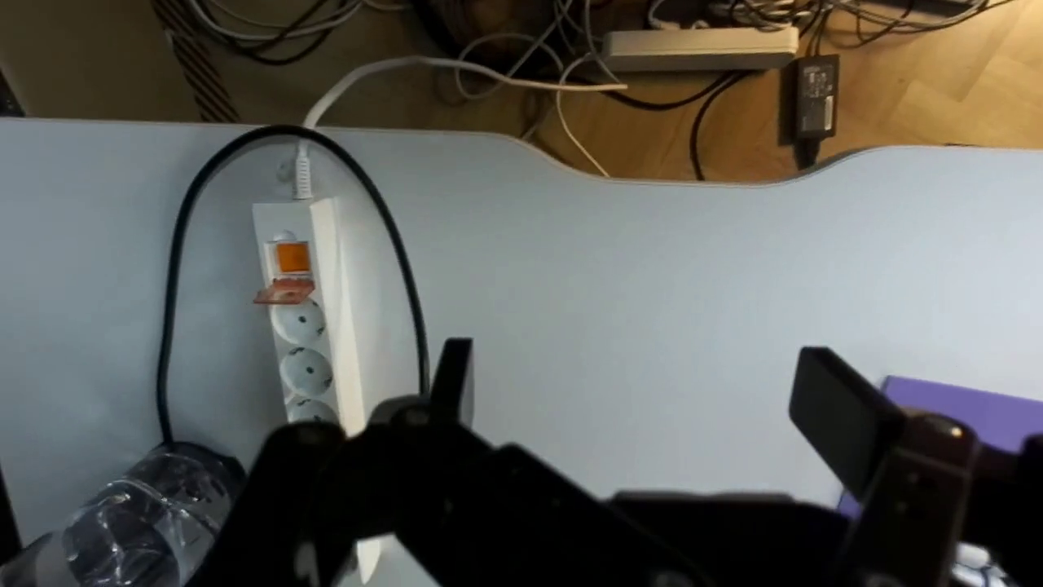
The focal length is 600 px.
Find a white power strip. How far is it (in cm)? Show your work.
Pixel: (701, 50)
Endpoints: (602, 52), (797, 47)
Apparent size = sqrt((797 - 602)^2 + (52 - 47)^2) = 195 px
Actual size ≈ 31.7 cm
Distance from the camera = focal length * actual size / apparent size = 600 * 31.7 / 195 = 97.5 cm
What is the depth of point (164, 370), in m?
0.500
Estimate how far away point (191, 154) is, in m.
0.449
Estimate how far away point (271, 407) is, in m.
0.502
